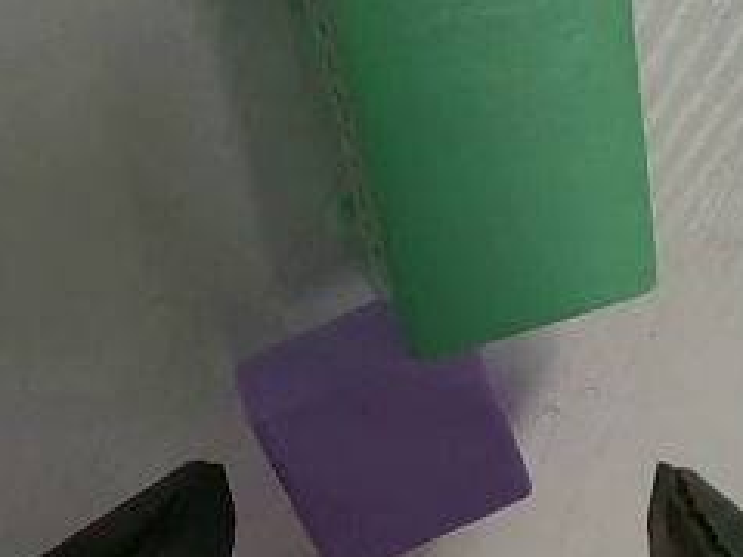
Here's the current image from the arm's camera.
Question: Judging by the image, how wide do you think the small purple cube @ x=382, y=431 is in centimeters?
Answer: 2.9 cm

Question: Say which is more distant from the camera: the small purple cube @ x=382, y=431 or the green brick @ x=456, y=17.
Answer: The small purple cube

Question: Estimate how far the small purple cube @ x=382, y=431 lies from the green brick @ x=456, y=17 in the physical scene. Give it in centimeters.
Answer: 5.7 cm

